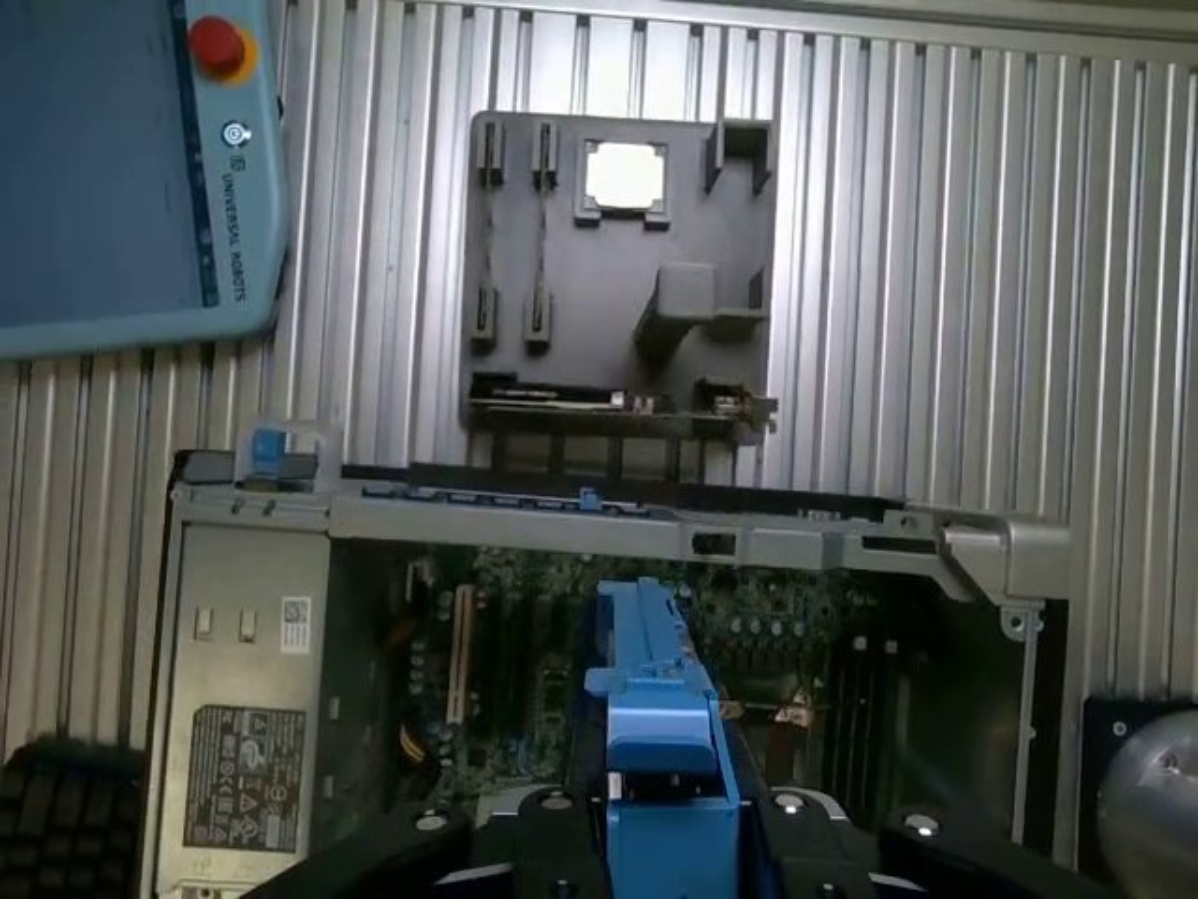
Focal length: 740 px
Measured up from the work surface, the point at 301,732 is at 6 inches.
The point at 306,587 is 6 inches above the work surface.
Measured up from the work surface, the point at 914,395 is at 0 inches.
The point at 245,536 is 6 inches above the work surface.
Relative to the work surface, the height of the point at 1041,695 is 6 inches.
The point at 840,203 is 0 inches above the work surface.
